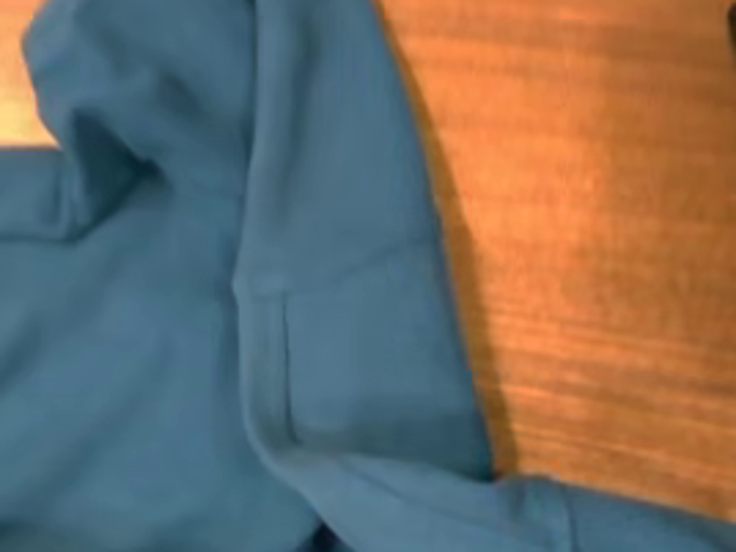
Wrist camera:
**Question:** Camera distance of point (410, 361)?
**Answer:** 31.0 centimetres

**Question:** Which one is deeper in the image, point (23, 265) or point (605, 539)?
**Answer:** point (23, 265)

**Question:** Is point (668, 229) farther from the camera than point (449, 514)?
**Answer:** yes

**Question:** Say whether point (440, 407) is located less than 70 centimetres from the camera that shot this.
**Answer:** yes

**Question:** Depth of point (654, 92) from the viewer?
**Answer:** 35.4 centimetres

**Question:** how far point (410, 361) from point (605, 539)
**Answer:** 8.3 centimetres

